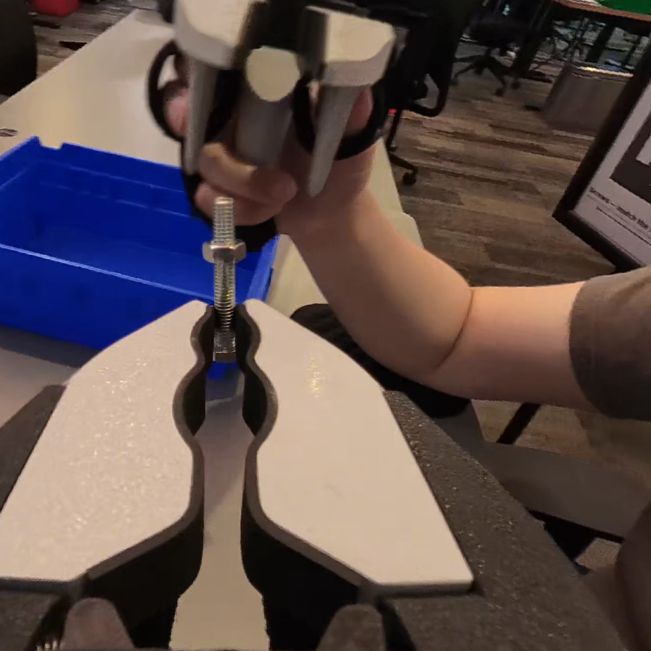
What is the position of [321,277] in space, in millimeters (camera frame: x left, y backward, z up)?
(9, -394, 36)

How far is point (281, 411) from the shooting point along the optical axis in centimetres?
9.0

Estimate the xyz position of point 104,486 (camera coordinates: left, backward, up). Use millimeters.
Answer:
(33, -70, -24)

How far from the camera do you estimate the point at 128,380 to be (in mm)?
91

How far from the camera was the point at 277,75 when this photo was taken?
0.21 meters

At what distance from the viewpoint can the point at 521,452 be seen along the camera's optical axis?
64.7 centimetres

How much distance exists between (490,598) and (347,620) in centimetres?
1.9

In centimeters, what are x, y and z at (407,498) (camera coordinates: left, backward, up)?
(-1.1, -7.8, -2.6)

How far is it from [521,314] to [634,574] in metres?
0.20

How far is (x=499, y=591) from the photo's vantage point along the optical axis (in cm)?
6.8

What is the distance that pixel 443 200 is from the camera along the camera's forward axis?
2.75 meters

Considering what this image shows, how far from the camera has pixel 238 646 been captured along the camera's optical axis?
29.9cm

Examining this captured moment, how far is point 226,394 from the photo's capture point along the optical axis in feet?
1.47

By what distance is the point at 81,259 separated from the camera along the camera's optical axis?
0.54 metres
